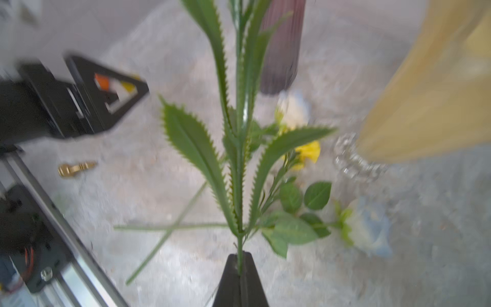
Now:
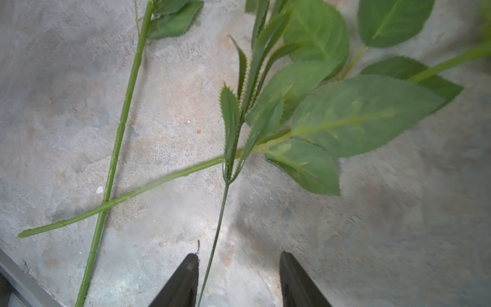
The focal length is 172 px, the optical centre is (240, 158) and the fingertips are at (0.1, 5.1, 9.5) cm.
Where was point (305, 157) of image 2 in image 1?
[276, 238]
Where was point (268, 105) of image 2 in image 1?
[270, 216]
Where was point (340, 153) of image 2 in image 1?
[289, 242]
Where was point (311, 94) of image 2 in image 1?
[284, 217]
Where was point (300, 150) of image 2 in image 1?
[275, 235]
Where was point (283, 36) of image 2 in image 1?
[279, 191]
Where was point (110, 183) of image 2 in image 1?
[181, 216]
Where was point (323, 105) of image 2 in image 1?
[287, 223]
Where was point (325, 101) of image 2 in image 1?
[288, 222]
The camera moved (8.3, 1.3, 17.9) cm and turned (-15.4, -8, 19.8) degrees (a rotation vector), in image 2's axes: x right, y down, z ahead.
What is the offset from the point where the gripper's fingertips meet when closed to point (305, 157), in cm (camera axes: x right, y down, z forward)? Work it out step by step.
In image 1: (276, 238)
Lens distortion: small, but non-square pixels can throw off triangulation
Depth by eye ~ 10.6 cm
Right of the camera = (x - centre x) * depth / focal length = (305 - 240) * 10.6 / 172 = 4.0 cm
Down from the camera = (y - centre y) * depth / focal length = (157 - 158) * 10.6 / 172 = -0.1 cm
From the fingertips = (right, down, depth) - fingertips = (4.0, -0.1, 10.6) - (0.1, 5.1, 9.5) = (3.9, -5.2, 1.1) cm
Is that point where the fingertips would close? no
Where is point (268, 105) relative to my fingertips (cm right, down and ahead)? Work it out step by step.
In image 1: (270, 216)
Lens distortion: small, but non-square pixels can throw off triangulation
Depth by eye ~ 9.7 cm
Right of the camera ~ 1.6 cm
Down from the camera ~ -2.8 cm
From the fingertips = (right, down, depth) - fingertips = (1.6, -2.8, 9.7) - (0.1, 5.1, 9.5) = (1.5, -7.9, 0.2) cm
Is that point where the fingertips would close? no
